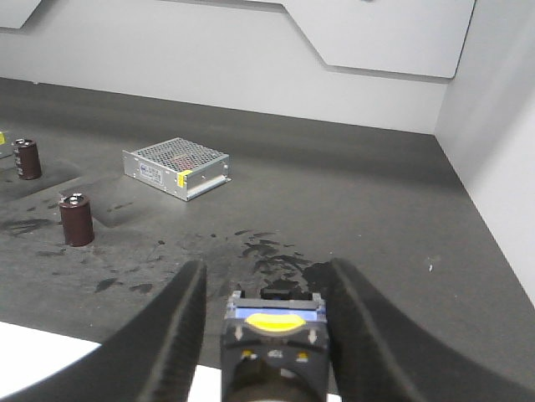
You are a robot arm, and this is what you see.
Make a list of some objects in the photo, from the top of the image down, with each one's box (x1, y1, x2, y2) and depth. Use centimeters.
1. silver metal power supply: [123, 137, 231, 201], 57.7 cm
2. dark brown cylindrical capacitor: [13, 139, 42, 180], 57.9 cm
3. dark brown cylindrical capacitor: [59, 193, 94, 247], 43.8 cm

